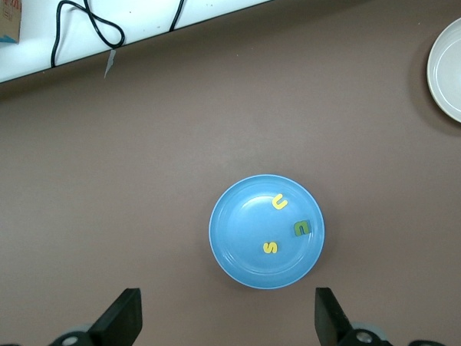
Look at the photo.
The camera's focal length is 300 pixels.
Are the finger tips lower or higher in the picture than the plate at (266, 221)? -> lower
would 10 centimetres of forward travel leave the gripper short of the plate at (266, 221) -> yes
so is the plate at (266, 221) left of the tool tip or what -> no
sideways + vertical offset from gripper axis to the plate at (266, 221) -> right: 4.3 centimetres; down: 4.0 centimetres
